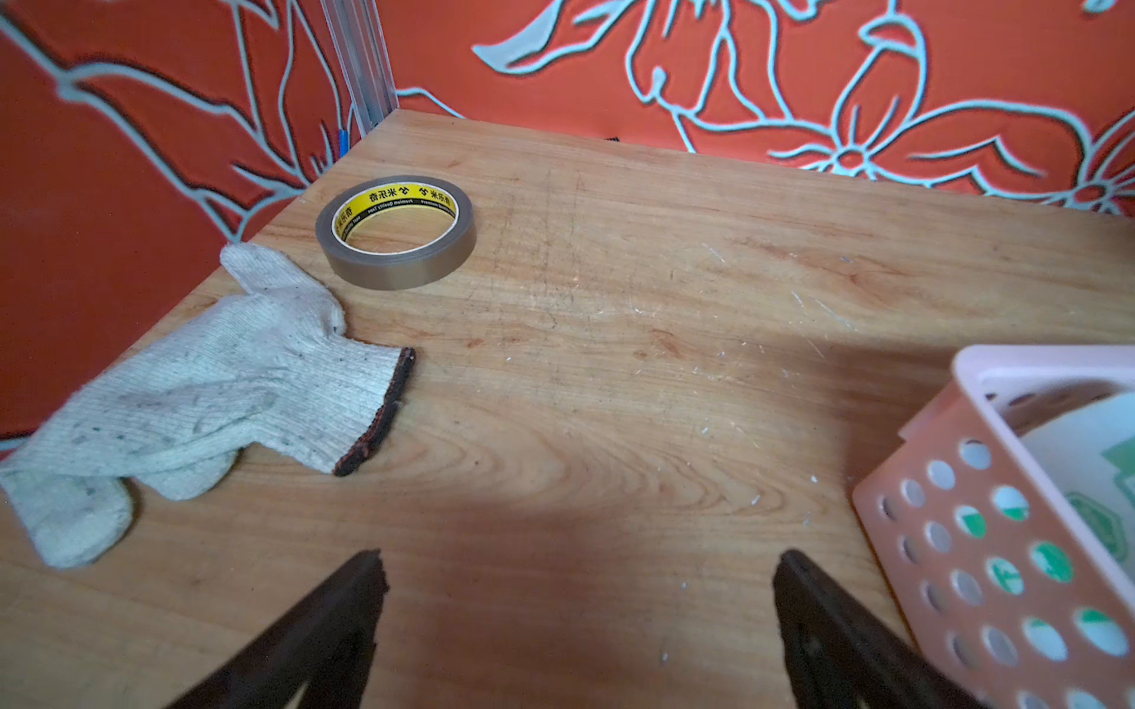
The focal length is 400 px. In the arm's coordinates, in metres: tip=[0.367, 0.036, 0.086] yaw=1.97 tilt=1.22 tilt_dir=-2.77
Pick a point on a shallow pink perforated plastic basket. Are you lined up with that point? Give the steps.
Shallow pink perforated plastic basket: pixel (1014, 594)
Where the gripper would land, going straight down: (560, 629)
Gap right in the picture ~ 0.129 m
Gap up in the picture ~ 0.000 m
Picture right, in the arm's axes = (cos(yaw), sin(yaw)) = (cos(1.97), sin(1.97)) = (-0.389, 0.921)
Picture up, in the arm's axes = (-sin(yaw), cos(yaw)) = (-0.921, -0.389)
Move = gap right * picture right + gap up * picture up = 0.129 * (-0.389, 0.921) + 0.000 * (-0.921, -0.389) = (-0.050, 0.119) m
New position = tip + move = (0.367, 0.036) + (-0.050, 0.119) = (0.317, 0.155) m
Length of the move = sqrt((-0.050)**2 + 0.119**2) = 0.129 m
Lined up (within 0.02 m)? 0.129 >= 0.02, so no
